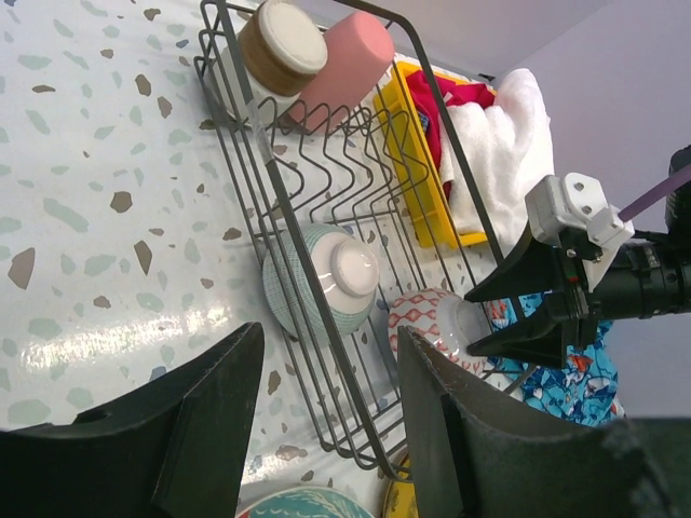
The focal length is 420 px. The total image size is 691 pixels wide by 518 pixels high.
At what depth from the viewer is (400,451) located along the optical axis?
1.412 ft

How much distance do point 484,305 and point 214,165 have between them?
29.3cm

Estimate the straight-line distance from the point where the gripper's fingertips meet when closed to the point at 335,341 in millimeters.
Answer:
135

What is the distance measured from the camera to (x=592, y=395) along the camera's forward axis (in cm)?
67.4

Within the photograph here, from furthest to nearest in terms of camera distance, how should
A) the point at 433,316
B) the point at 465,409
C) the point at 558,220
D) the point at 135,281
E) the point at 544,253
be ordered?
the point at 433,316 > the point at 544,253 > the point at 135,281 > the point at 558,220 > the point at 465,409

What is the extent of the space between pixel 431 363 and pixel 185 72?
0.39 meters

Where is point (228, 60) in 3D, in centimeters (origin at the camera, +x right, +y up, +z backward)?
(-10.4, 16.8, -34.9)

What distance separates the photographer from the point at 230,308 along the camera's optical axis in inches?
13.95

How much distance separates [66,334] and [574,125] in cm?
90.4

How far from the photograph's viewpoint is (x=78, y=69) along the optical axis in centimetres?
32.6

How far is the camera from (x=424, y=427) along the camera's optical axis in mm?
94

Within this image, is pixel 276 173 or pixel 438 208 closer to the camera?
pixel 276 173

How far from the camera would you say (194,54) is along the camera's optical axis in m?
0.40

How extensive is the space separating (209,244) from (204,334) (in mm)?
76

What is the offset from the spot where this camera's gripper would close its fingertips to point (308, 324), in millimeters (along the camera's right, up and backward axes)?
(-25, -22, -166)

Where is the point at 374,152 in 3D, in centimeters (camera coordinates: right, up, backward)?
(2.8, 14.3, -54.7)

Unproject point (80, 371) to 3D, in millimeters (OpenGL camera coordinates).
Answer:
(-178, -71, -272)

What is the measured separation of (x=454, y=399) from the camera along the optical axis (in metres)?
0.08

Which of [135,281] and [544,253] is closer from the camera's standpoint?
[135,281]

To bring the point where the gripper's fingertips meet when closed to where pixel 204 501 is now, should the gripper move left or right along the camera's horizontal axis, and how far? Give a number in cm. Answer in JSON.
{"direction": "left", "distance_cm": 2.3}

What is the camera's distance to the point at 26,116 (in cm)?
29.3

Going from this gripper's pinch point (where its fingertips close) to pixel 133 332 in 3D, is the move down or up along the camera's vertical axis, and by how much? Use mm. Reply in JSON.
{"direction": "down", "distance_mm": 26}

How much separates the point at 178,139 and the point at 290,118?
120 mm

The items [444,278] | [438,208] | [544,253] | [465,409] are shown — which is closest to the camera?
[465,409]

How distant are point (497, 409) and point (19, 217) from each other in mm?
320

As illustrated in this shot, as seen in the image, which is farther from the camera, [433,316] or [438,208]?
[438,208]

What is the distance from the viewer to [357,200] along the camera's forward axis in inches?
19.62
